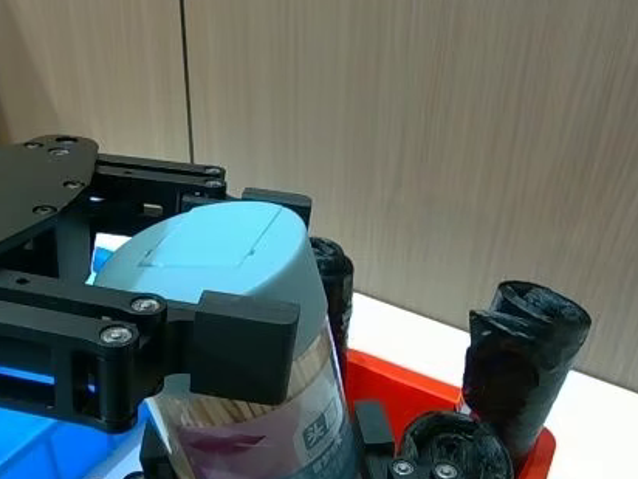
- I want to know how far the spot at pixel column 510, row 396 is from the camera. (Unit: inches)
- From the viewpoint of this photo, the spot at pixel column 510, row 396 is 12.8 inches away.
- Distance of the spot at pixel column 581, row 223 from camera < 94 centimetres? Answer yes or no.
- yes
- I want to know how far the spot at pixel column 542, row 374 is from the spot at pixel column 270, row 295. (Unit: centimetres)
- A straight line from the spot at pixel column 542, row 374 to the spot at pixel column 270, row 295 would be 24.3 centimetres long.
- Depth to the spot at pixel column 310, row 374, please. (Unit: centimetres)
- The spot at pixel column 310, row 374 is at a depth of 12.3 centimetres.
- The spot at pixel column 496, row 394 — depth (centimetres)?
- From the lens, the spot at pixel column 496, row 394 is about 32.9 centimetres away.
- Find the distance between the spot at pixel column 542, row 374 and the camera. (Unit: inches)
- Relative to the camera, the spot at pixel column 542, row 374 sits at a depth of 12.4 inches.
